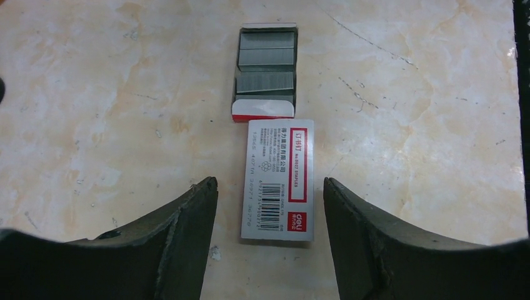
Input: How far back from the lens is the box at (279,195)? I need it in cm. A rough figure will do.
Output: 15 cm
